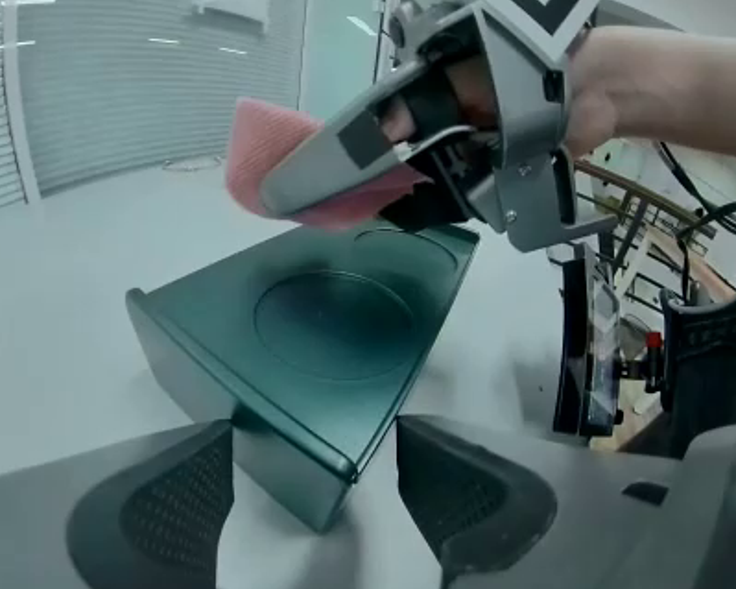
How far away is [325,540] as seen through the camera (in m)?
0.104

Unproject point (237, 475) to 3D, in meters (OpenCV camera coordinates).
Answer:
(-0.062, 0.094, 0.117)

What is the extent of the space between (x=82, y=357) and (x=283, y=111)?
8.66 inches

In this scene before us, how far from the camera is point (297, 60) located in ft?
3.064

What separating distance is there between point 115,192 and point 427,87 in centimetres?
63.1

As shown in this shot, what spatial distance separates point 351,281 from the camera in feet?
0.540

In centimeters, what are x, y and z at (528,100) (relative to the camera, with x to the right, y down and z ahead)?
(5.9, -6.5, 8.2)

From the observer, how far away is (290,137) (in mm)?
124

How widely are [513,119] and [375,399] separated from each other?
111 millimetres

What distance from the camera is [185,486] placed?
0.166ft

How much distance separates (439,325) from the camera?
0.479 ft

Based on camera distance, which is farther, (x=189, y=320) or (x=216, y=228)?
(x=216, y=228)

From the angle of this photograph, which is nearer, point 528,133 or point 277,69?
point 528,133

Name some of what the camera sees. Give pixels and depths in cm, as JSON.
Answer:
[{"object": "green box", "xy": [329, 335], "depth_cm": 12.6}]

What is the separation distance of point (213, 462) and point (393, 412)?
0.205ft

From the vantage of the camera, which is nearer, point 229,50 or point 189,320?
point 189,320

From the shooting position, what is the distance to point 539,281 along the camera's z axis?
0.390 metres

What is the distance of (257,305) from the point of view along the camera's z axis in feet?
0.437
